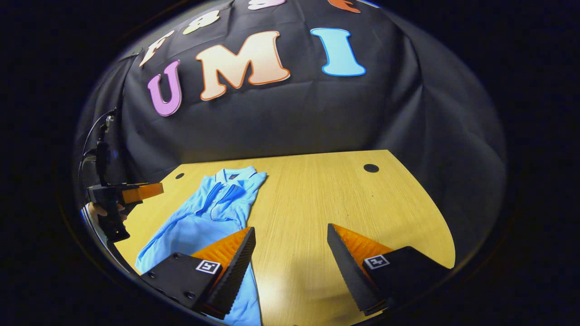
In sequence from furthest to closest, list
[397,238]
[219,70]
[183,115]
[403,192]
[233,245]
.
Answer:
[183,115], [219,70], [403,192], [397,238], [233,245]

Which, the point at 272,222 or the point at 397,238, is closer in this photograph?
the point at 397,238

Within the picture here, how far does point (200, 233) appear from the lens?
11.18 inches

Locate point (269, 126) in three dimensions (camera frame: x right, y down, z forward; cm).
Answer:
(-8.0, -17.8, 53.4)

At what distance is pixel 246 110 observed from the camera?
499 mm

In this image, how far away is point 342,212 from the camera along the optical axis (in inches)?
12.16

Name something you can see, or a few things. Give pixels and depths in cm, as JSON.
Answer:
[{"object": "shirt", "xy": [206, 217], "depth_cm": 33.3}]

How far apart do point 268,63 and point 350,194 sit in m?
0.557

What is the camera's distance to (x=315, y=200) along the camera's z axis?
0.360m

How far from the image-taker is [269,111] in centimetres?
49.7

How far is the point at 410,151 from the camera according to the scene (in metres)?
0.554

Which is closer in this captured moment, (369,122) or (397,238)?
(397,238)

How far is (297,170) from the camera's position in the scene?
502mm

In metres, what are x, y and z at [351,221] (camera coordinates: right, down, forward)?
(0.136, 0.138, 0.279)

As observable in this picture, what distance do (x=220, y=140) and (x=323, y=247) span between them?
0.599m

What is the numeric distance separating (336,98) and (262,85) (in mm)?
272

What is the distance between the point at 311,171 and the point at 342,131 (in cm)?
22.7

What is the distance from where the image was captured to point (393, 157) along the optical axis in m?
0.463
